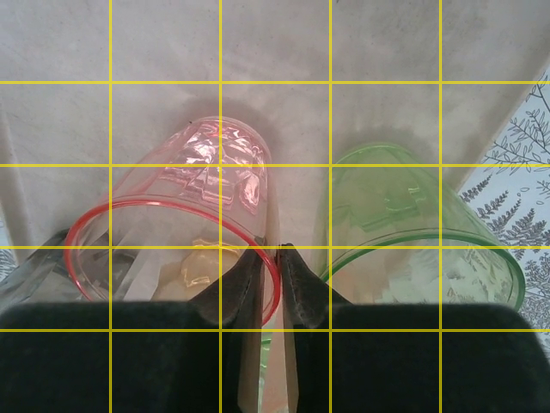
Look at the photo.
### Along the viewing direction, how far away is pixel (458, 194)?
Around 21.2 cm

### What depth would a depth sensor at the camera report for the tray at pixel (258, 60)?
Around 16.7 cm

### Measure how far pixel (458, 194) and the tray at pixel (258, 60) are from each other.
Around 14.6 cm

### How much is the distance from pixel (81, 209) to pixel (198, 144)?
Around 11.3 cm

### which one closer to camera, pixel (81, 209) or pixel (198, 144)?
Pixel (198, 144)

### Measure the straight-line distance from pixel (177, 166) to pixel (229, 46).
Around 6.5 cm

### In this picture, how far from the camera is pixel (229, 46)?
Around 16.4 cm

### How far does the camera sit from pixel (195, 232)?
Around 23.5 cm

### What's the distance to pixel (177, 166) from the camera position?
Around 14.9 cm

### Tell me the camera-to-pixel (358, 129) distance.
Around 18.7 cm

